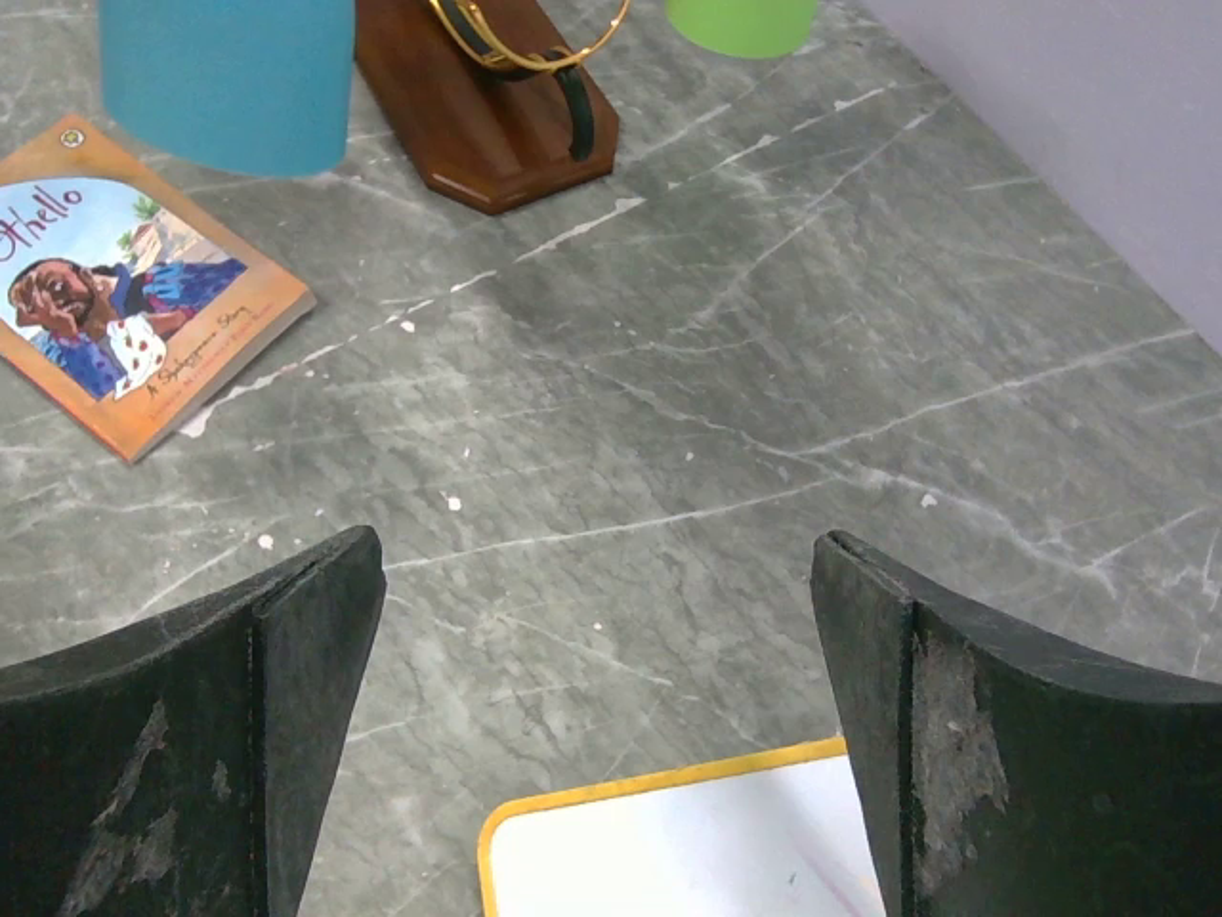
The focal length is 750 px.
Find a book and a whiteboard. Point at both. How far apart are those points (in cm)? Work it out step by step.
Book: pixel (138, 304), depth ≈ 40.8 cm
Whiteboard: pixel (766, 841), depth ≈ 26.1 cm
Difference in the image plane ≈ 38.4 cm
Depth difference = 40.8 - 26.1 = 14.7 cm
Distance = √(difference in the image plane² + depth difference²) = √(38.4² + 14.7²) = 41.1 cm
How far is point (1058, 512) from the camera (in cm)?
43.9
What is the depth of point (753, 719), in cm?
37.2
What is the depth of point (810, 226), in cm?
50.0
